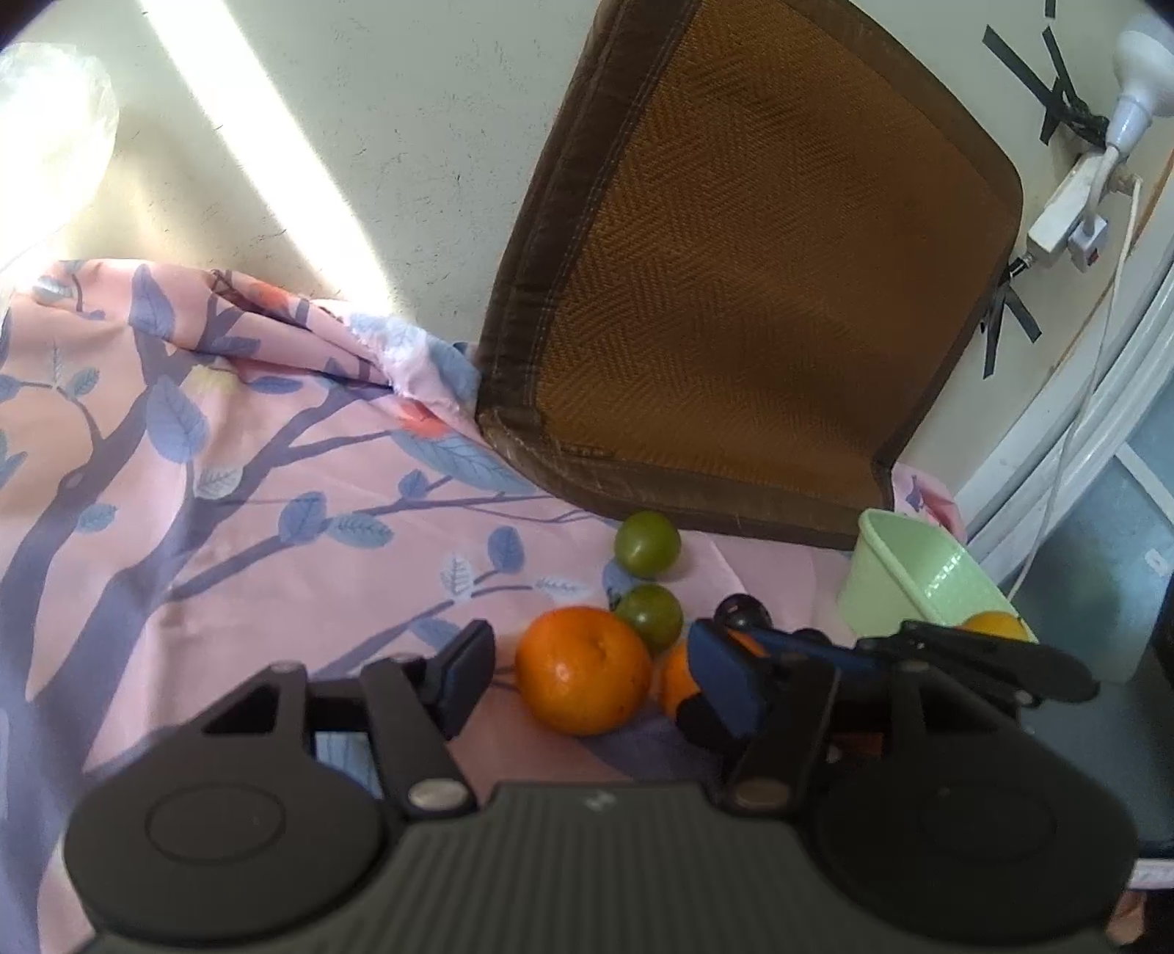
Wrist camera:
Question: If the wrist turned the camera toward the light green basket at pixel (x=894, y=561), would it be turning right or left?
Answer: right

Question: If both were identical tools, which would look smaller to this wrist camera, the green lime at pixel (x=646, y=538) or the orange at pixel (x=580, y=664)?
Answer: the green lime

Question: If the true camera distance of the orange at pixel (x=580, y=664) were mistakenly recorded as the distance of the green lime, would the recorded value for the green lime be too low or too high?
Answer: too low

